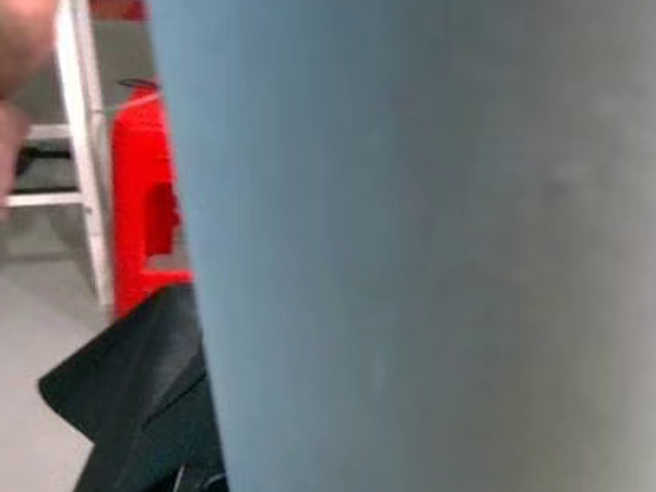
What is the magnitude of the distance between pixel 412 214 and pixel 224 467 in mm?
37

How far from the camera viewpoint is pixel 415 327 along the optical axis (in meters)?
0.047

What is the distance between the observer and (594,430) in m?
0.049

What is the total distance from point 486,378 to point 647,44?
0.083ft

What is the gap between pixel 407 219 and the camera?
4.4 centimetres

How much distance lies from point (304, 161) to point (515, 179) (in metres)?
0.014

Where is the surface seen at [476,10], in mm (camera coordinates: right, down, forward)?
(9, -14, 38)

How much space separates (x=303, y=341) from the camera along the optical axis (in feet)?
0.168

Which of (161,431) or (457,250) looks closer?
(457,250)

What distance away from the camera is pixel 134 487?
0.066m

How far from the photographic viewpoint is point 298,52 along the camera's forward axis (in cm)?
4.2

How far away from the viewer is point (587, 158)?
0.132ft

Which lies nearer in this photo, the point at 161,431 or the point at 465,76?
the point at 465,76

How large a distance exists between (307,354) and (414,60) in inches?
0.95

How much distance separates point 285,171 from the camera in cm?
4.6

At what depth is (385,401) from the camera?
51 mm

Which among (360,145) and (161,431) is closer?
(360,145)

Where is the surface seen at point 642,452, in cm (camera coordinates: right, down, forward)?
(2.5, 1.6, 5.1)

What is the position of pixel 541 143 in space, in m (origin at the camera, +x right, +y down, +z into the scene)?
(0.013, -0.006, 0.040)
